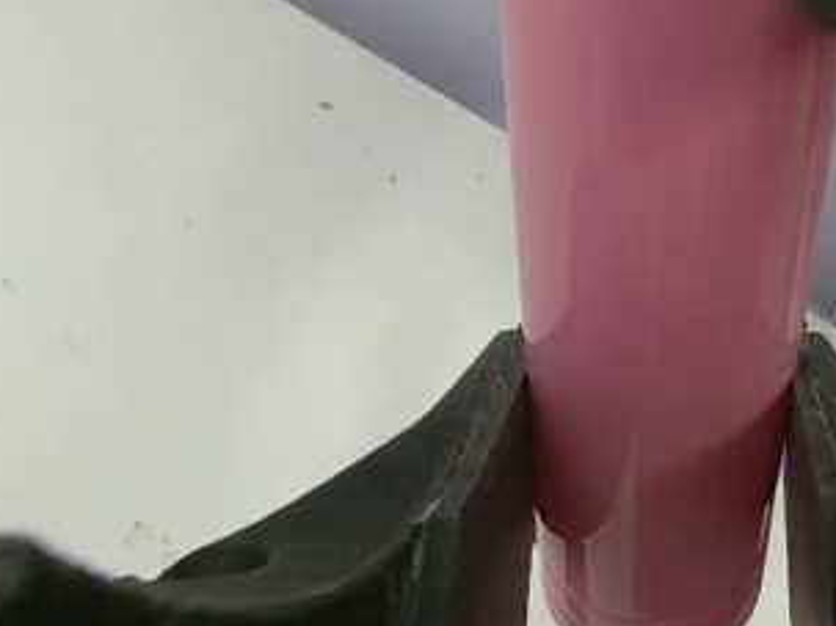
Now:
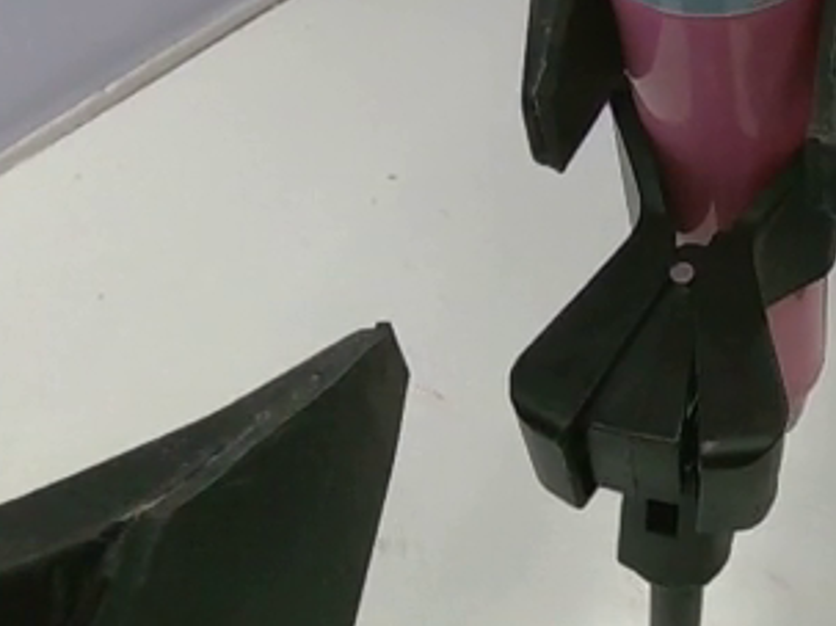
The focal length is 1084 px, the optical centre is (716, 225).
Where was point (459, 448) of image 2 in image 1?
out of view
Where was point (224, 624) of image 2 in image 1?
on the gripper
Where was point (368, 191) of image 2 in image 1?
out of view
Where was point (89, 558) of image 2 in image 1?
on the gripper
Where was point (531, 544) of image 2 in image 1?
out of view
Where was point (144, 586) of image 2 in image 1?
on the gripper
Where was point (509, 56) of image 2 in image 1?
[151, 64]
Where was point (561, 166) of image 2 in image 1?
moved
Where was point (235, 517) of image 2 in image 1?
on the gripper
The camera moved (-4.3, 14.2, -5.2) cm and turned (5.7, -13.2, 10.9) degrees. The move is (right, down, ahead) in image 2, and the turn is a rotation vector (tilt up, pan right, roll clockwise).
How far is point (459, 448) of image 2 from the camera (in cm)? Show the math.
Match in image 1: out of view, so can't triangulate
Depth ≈ 51.1 cm
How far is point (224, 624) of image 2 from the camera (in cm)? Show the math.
Match in image 1: it moves with the camera, so can't triangulate
Depth ≈ 9.6 cm
